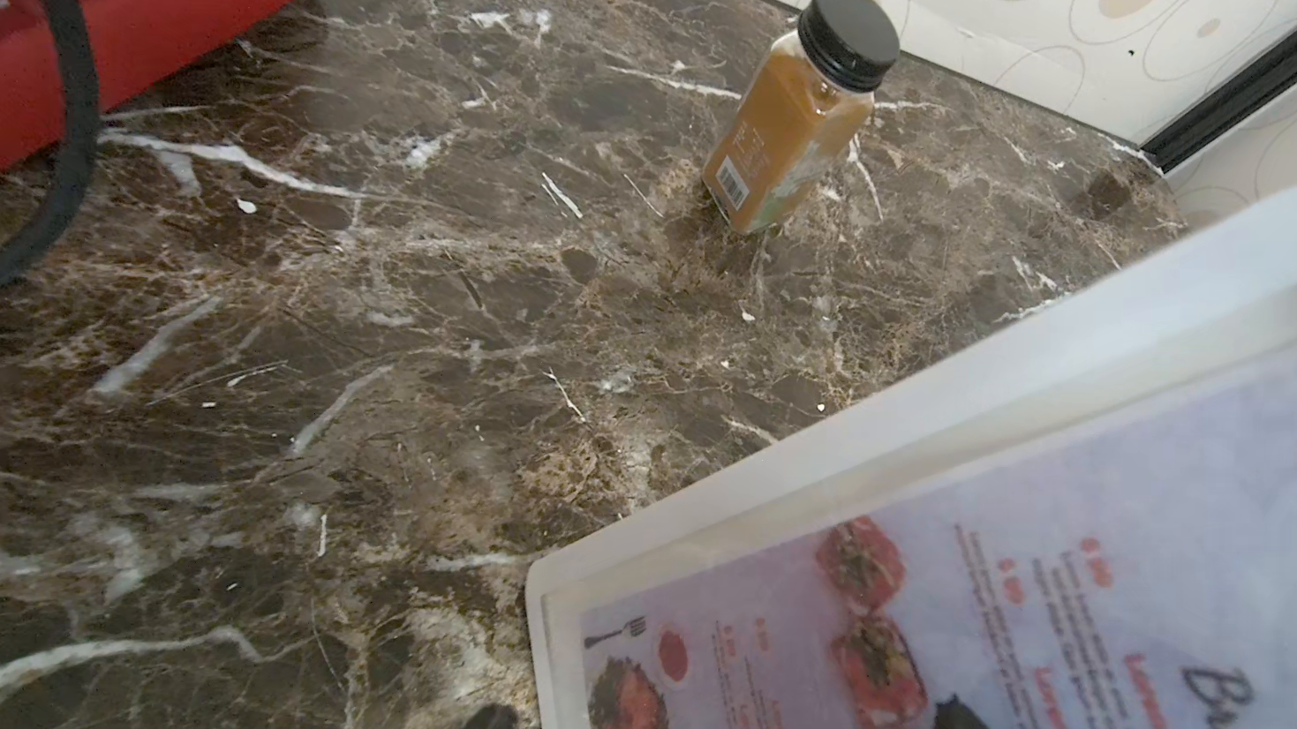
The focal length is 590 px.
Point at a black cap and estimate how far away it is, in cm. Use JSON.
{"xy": [848, 37], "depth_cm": 23.7}
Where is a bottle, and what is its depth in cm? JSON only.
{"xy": [807, 103], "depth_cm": 25.3}
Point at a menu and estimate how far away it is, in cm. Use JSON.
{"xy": [1201, 592], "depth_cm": 7.3}
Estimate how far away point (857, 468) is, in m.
0.112
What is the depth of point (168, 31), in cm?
20.2
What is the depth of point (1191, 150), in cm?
64.4
